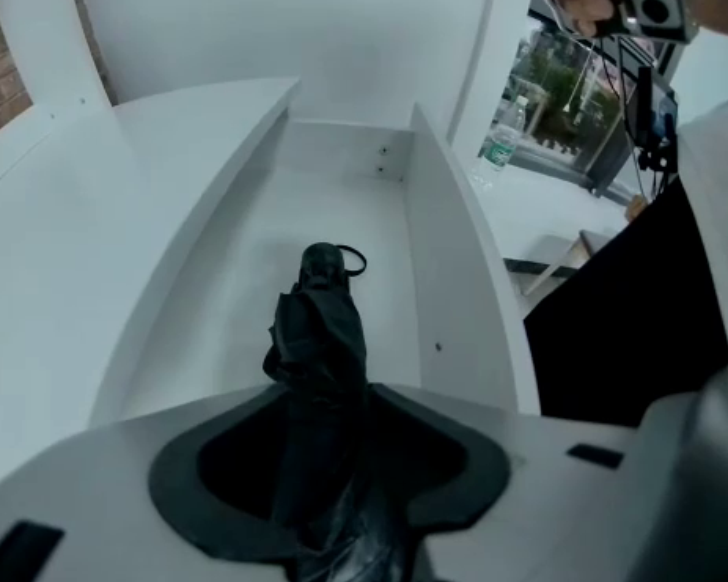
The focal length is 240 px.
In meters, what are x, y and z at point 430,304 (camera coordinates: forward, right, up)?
(0.186, 0.051, -0.011)

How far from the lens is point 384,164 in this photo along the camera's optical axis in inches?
11.40

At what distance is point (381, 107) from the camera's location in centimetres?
51.2

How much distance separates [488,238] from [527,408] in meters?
0.085

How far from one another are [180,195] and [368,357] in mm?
168

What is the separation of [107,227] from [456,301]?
209 mm

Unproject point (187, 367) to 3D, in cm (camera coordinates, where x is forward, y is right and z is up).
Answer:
(15.9, -14.0, -6.6)

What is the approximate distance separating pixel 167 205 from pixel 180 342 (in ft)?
0.425

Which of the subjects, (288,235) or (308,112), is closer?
(288,235)

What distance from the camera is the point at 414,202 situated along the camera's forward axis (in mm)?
248

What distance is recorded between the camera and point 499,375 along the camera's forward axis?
0.320 feet

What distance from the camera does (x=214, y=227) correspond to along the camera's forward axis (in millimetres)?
229

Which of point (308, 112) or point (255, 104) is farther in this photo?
point (308, 112)

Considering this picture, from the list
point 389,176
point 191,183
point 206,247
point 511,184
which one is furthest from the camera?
point 511,184

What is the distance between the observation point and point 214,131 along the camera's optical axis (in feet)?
0.452

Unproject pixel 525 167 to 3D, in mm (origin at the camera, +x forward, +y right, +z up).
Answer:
(865, 715, 508)

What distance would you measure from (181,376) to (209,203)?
0.473 ft

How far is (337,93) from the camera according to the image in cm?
47.9

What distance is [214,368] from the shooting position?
0.162 meters

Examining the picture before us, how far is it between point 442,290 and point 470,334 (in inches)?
1.89

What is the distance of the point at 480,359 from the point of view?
0.113 metres

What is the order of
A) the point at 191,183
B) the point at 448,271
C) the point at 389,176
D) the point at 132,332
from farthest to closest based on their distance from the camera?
the point at 389,176 > the point at 448,271 > the point at 191,183 > the point at 132,332

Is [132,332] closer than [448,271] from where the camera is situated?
Yes
